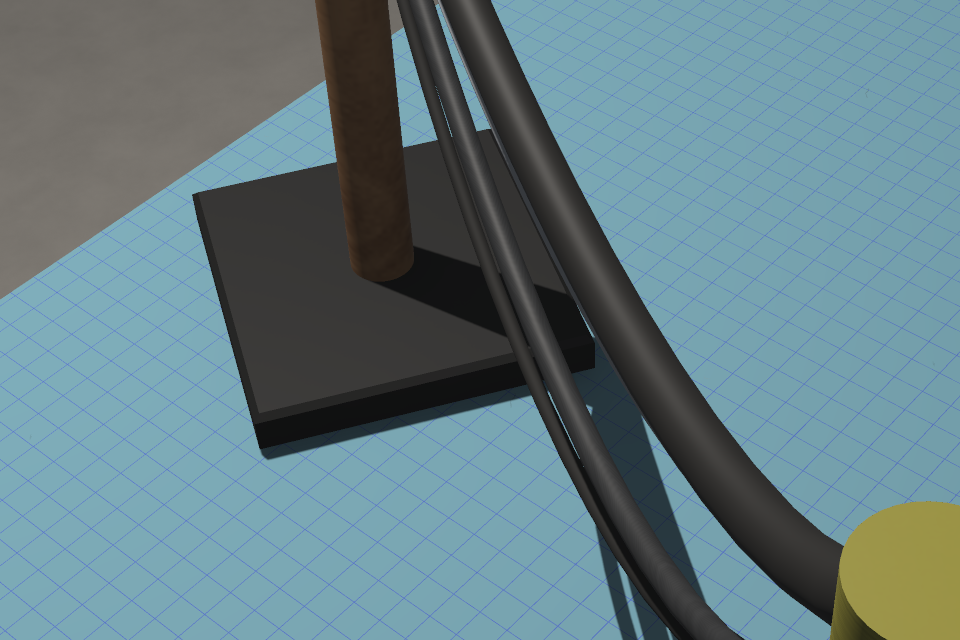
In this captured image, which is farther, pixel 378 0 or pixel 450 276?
pixel 450 276

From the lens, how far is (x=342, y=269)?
58.7cm

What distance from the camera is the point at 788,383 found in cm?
56.1

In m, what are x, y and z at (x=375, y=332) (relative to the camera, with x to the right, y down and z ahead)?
(-0.032, 0.004, 0.565)

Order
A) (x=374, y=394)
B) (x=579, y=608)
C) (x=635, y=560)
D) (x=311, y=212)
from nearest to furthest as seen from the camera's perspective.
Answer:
(x=635, y=560) → (x=579, y=608) → (x=374, y=394) → (x=311, y=212)

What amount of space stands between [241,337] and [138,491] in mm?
58

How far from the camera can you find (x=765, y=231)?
0.612 meters

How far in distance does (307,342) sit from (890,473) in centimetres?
17.8

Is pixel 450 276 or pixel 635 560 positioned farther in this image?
pixel 450 276

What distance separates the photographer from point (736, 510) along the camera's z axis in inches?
9.75

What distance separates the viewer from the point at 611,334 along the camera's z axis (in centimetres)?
29.3

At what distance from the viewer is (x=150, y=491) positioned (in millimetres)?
543

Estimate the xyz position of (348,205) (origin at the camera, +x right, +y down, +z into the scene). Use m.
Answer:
(-0.040, -0.035, 0.565)

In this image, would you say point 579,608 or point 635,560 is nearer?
point 635,560

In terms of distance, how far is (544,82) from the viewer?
0.678 metres

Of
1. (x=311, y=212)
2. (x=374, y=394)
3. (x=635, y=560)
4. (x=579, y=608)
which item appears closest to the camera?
(x=635, y=560)

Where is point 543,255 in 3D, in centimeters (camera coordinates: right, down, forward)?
(2.0, -2.0, 58.7)

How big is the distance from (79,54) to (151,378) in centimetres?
142.4

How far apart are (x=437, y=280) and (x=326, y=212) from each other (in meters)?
0.051

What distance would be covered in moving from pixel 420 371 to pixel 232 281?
0.244ft

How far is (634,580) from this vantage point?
32.9cm

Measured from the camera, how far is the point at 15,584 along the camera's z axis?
0.521 m

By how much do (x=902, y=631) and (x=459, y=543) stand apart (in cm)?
34.1
